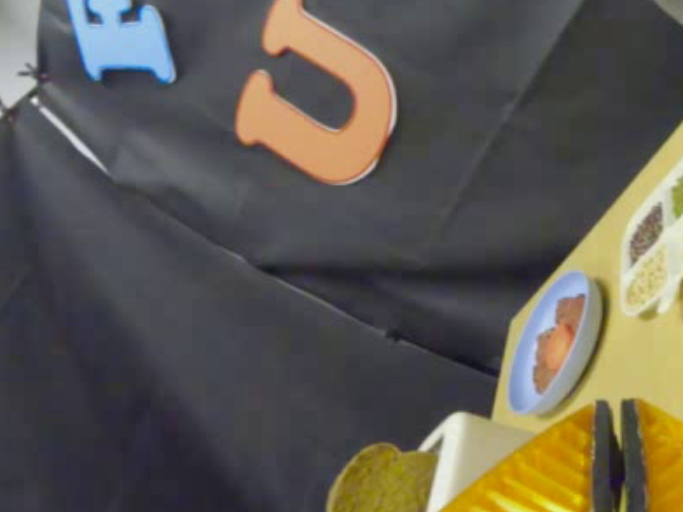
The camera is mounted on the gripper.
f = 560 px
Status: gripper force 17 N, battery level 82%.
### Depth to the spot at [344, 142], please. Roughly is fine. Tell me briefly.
I'd estimate 95 cm.

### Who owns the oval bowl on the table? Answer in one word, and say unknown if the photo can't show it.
Unknown

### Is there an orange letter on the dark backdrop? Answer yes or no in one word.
Yes

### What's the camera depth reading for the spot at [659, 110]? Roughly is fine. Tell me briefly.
It's about 67 cm away.

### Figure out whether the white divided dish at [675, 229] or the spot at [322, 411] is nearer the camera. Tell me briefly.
It's the white divided dish at [675, 229].

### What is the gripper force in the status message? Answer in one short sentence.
The gripper force is 17 N.

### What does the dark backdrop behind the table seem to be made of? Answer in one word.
Fabric

